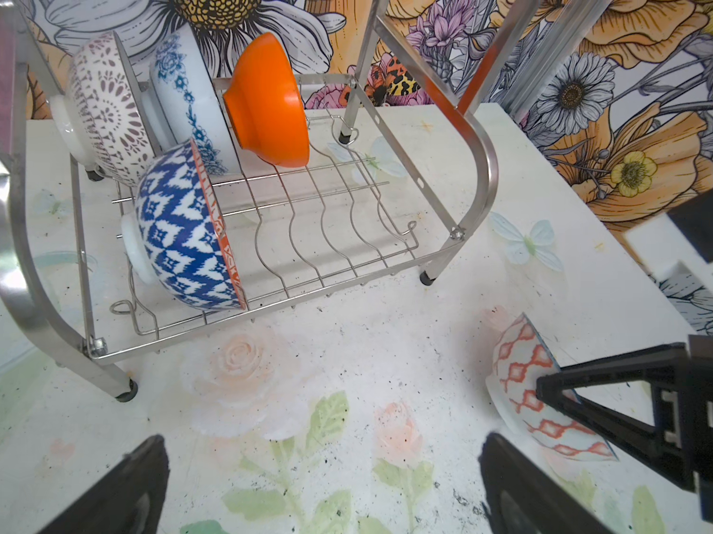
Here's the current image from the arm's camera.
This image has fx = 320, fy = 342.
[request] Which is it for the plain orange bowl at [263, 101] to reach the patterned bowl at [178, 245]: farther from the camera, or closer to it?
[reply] Closer
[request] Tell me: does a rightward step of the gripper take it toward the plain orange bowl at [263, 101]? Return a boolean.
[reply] False
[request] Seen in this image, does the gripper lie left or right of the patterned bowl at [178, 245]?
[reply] Right
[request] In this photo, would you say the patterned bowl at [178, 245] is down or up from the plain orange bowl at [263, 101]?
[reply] Down
